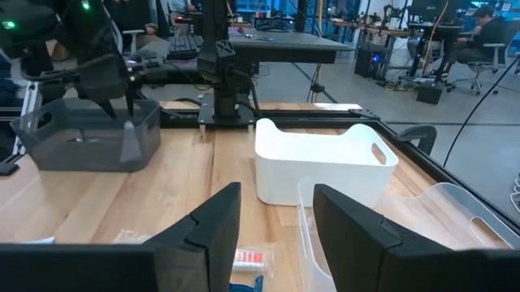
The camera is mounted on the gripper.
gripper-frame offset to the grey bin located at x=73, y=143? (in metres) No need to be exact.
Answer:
0.29 to the left / 0.08 down / 0.28 forward
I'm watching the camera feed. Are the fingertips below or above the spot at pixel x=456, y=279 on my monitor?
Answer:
Above
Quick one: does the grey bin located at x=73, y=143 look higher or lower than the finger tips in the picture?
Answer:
Higher
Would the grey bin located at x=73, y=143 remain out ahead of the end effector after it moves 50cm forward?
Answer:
No
